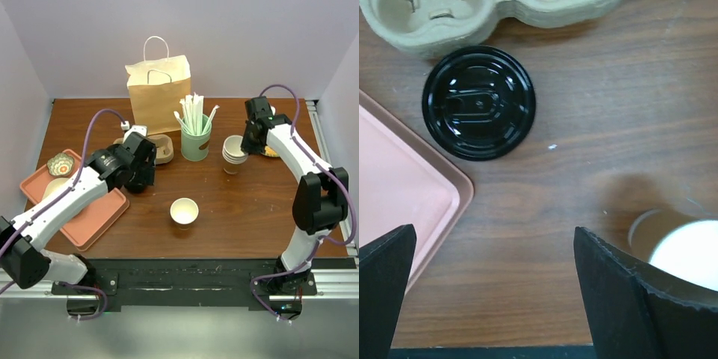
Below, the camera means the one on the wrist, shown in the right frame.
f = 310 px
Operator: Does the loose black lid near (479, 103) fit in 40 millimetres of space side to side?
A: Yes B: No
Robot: B: No
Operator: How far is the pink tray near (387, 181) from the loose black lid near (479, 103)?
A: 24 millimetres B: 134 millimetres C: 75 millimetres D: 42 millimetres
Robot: B: 134 millimetres
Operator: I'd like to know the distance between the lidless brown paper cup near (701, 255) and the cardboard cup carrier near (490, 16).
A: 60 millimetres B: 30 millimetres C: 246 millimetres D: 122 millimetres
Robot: C: 246 millimetres
